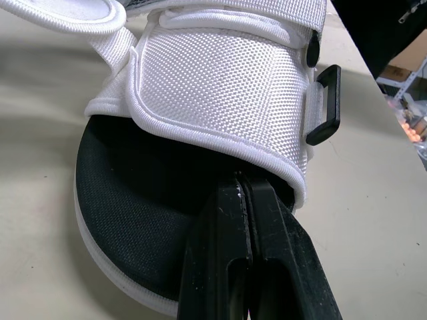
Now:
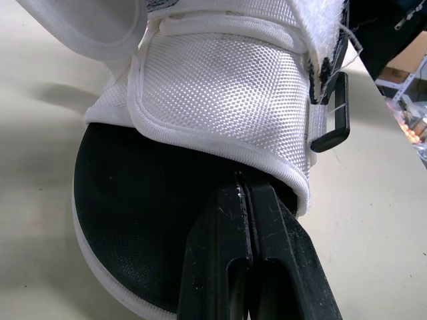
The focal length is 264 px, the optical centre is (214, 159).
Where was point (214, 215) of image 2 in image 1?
on the gripper
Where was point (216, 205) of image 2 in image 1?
on the gripper
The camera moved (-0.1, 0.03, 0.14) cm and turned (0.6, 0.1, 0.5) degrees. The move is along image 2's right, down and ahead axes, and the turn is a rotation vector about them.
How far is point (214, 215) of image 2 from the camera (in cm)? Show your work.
Same point in image 1: it moves with the camera, so can't triangulate
Estimated depth ≈ 6.6 cm
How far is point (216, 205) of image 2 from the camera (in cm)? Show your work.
Same point in image 1: it moves with the camera, so can't triangulate
Estimated depth ≈ 6.8 cm
